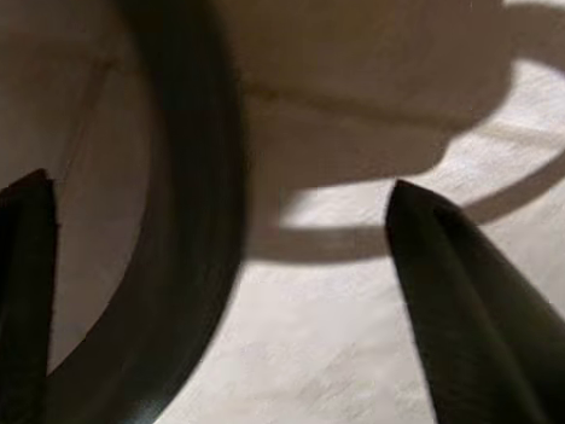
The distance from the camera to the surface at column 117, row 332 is 5.6in.
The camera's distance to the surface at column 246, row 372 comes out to 8.2in.
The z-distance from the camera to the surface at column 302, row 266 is 7.2in.
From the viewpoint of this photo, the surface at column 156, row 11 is 4.5in away.
